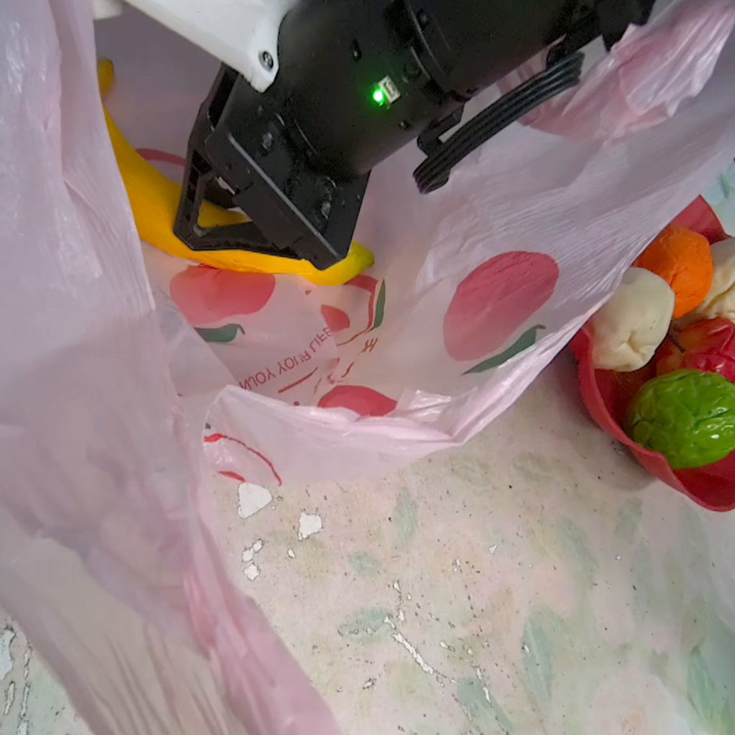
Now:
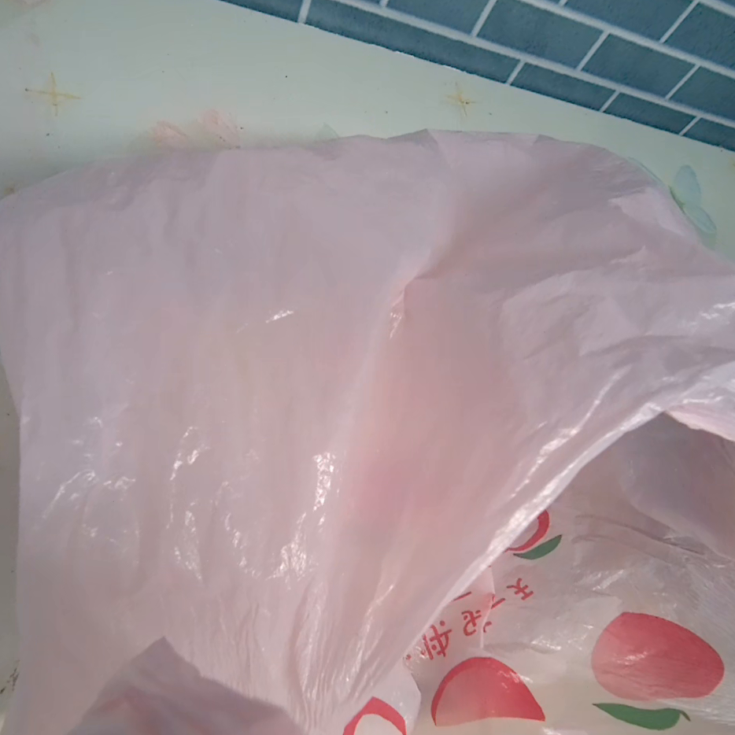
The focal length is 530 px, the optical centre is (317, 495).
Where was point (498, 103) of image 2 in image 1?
out of view
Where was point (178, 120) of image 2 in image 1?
out of view
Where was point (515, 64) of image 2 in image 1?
out of view
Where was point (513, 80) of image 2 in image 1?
out of view
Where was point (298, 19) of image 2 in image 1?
out of view
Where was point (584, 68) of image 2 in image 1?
out of view
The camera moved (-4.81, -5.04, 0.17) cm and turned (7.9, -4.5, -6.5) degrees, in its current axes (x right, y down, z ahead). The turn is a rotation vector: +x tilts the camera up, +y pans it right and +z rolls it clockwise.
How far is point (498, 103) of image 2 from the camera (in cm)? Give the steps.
Match in image 1: out of view, so can't triangulate
Depth by eye ≈ 48.3 cm
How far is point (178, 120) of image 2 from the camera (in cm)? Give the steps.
Match in image 1: out of view, so can't triangulate
Depth by eye ≈ 35.5 cm
